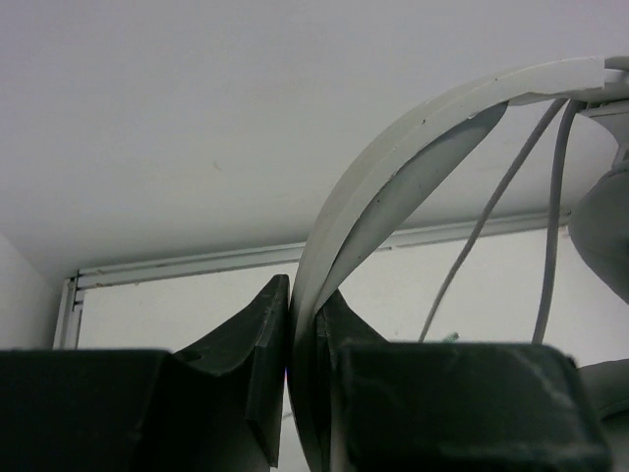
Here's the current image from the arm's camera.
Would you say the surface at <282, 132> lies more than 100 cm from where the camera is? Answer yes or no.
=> No.
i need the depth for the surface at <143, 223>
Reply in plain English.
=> The camera is 70.9 cm from the surface at <143, 223>.
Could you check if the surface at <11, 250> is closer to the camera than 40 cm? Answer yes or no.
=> No.
